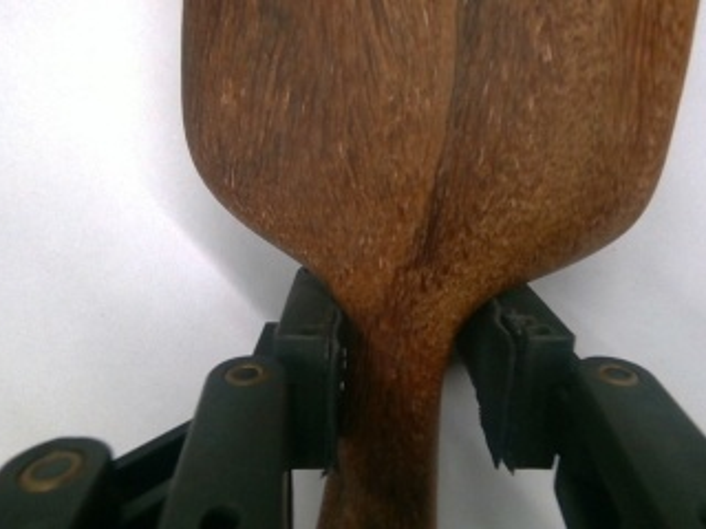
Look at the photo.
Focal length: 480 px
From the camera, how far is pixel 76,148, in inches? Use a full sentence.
Pixel 76,148 has a depth from the camera of 4.4 inches.

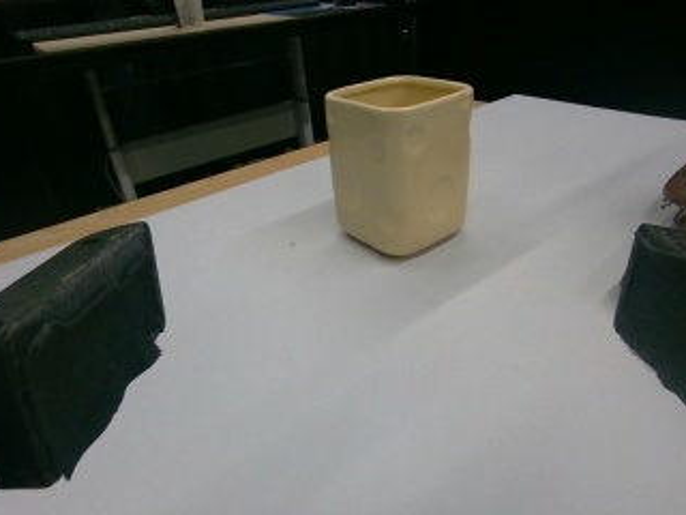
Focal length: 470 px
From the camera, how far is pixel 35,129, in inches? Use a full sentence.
Pixel 35,129 has a depth from the camera of 56.3 inches.

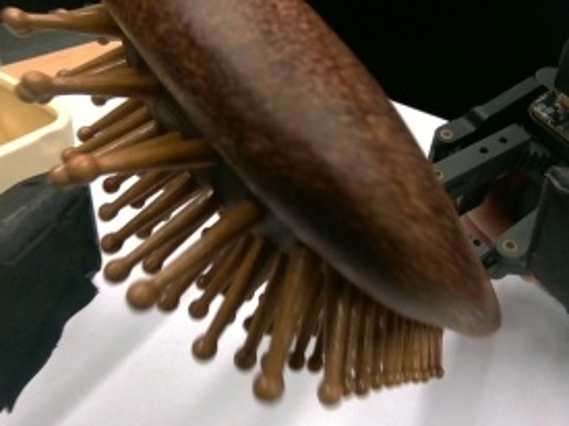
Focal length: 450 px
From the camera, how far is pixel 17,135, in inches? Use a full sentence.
Pixel 17,135 has a depth from the camera of 9.2 inches.

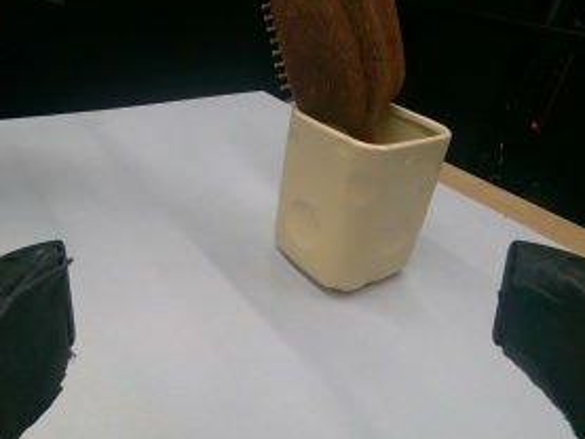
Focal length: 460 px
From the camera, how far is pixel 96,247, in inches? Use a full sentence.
Pixel 96,247 has a depth from the camera of 12.6 inches.

